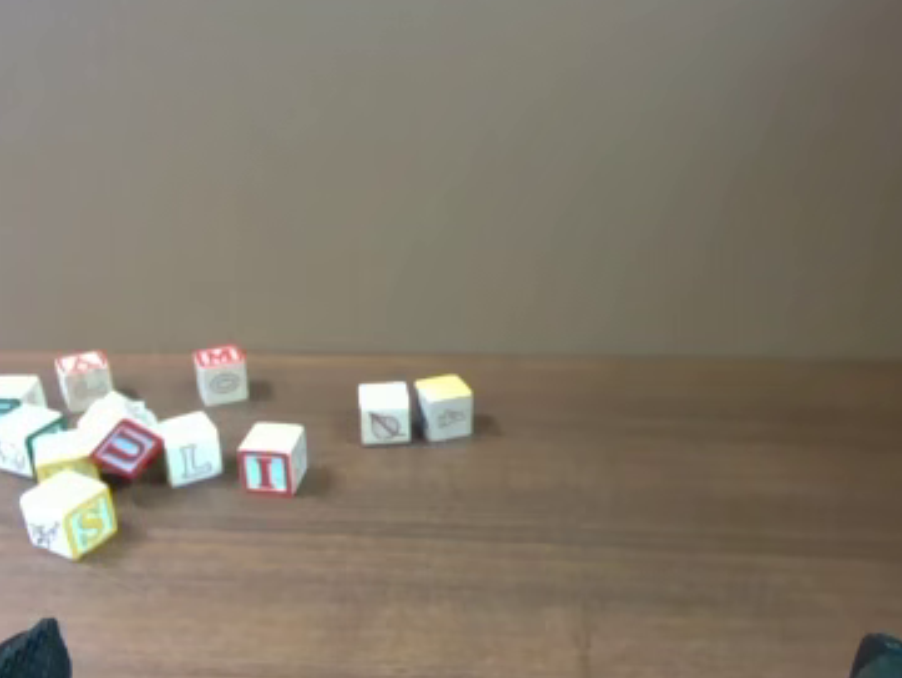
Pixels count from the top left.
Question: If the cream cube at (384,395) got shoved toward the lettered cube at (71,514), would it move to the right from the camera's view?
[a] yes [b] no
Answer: b

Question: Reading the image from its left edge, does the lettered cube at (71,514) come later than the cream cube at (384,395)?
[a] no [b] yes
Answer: a

